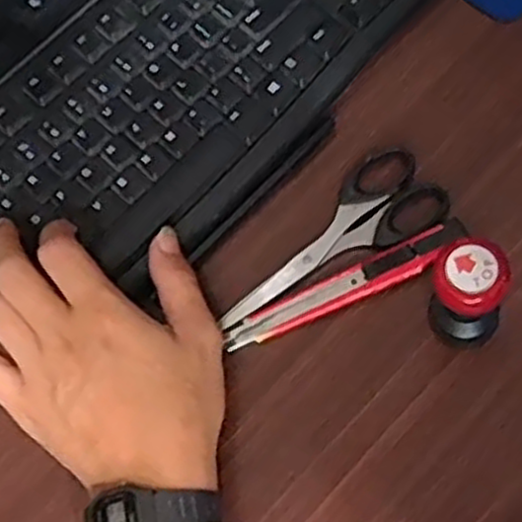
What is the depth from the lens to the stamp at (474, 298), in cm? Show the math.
Edge pixels: (468, 237), (468, 346)
Real size parallel to the image plane: about 5.5 cm
Size in the image = 346 - 237 = 109 px
Focal length: about 770 px
Distance = focal length * real size / size in the image = 770 * 5.5 / 109 = 38.9 cm
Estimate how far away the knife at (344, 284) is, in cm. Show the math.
Edge pixels: (225, 347), (465, 231)
Real size parallel to the image plane: about 14.6 cm
Size in the image = sqrt((465 - 225)^2 + (347 - 231)^2) = 267 px
Distance = focal length * real size / size in the image = 770 * 14.6 / 267 = 42.1 cm
